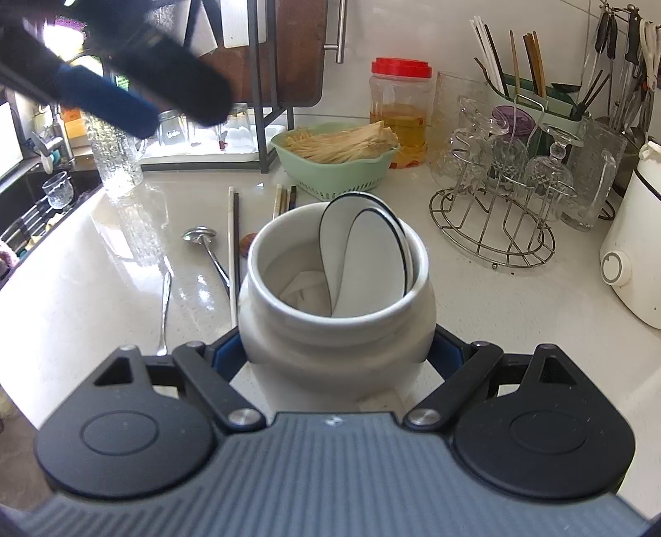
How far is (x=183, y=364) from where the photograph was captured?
7.2cm

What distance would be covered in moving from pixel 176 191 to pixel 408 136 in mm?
358

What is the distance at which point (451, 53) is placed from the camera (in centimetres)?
39.7

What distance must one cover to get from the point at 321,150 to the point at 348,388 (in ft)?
1.046

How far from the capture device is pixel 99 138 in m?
0.349

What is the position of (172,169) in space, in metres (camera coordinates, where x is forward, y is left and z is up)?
(0.456, 0.277, 0.145)

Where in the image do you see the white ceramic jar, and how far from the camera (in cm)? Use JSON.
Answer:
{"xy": [337, 331], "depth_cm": 7.8}

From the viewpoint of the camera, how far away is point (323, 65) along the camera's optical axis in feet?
1.484

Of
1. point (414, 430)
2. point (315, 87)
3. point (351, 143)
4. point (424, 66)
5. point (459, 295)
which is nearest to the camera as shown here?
point (414, 430)

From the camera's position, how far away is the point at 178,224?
0.337 meters

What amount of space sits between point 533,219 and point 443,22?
1.133 ft

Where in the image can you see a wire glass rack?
(496,219)

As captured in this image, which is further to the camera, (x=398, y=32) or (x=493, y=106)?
(x=398, y=32)

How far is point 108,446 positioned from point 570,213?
0.492 m

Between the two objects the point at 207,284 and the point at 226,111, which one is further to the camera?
the point at 207,284

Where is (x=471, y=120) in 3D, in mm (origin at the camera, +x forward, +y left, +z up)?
(292, -154, 150)

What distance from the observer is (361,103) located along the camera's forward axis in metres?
0.496

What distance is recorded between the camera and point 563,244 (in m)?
0.314

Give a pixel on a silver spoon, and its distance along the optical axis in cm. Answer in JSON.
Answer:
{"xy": [205, 241], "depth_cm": 30.3}

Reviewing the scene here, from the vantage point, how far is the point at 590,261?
0.949 feet
